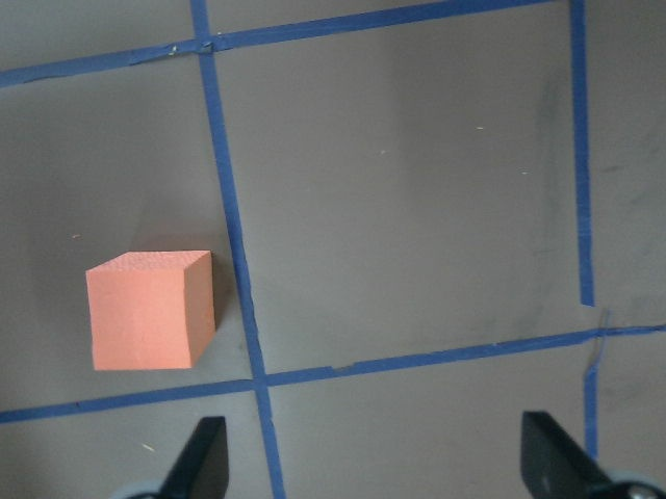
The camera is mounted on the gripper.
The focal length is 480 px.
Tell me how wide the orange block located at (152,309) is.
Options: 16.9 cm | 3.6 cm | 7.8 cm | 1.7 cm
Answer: 7.8 cm
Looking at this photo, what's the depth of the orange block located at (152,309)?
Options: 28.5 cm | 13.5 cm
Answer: 28.5 cm
